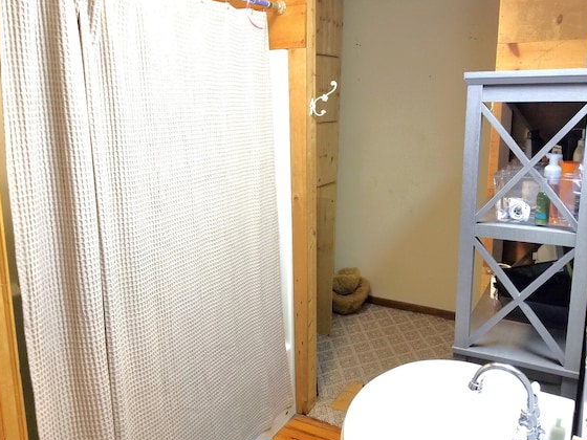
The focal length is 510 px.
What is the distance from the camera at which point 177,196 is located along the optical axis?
1529 millimetres

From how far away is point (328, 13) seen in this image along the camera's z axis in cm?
295

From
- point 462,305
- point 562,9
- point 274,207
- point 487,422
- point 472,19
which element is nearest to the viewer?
point 487,422

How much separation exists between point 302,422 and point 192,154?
4.44 feet

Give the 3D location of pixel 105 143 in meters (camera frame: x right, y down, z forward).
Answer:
(-0.47, -0.19, 1.27)

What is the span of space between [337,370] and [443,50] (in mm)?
1932

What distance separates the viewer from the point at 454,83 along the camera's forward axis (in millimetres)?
2964

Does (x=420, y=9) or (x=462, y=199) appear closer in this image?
(x=462, y=199)

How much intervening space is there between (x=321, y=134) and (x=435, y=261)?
1.13 meters

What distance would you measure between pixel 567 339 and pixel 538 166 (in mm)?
444

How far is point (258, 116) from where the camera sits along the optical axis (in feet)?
6.20

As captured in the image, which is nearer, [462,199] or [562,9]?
[462,199]

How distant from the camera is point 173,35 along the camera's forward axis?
1481 mm

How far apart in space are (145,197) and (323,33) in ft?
6.29

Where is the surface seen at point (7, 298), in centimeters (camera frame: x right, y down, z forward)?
(-61, 17, 107)

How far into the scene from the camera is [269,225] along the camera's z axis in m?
2.01

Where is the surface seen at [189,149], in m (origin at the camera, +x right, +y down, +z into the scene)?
(-0.32, -0.22, 1.56)

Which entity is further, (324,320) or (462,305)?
(324,320)

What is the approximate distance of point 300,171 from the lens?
210 centimetres

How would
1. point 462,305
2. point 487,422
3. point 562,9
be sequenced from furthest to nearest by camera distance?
point 562,9, point 462,305, point 487,422

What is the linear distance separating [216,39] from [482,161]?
1.21 metres

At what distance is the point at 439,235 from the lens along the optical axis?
126 inches

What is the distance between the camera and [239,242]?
183cm
